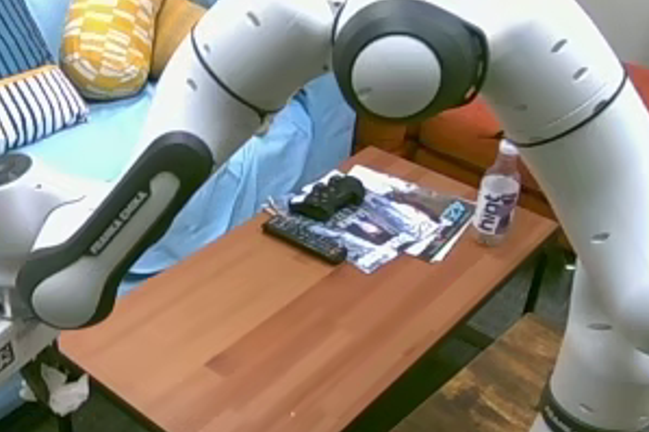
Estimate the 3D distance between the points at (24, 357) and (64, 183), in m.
0.234
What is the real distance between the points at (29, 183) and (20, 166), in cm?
2.3
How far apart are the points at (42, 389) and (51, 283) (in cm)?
29.2
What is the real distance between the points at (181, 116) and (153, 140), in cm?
3.5
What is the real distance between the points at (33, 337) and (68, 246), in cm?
23.1
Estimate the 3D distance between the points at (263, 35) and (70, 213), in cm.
28.2
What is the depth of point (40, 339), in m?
1.034
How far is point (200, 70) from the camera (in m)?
0.782
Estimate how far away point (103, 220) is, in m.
0.813
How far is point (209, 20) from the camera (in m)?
0.785
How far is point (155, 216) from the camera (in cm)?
81.1
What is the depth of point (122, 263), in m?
0.834
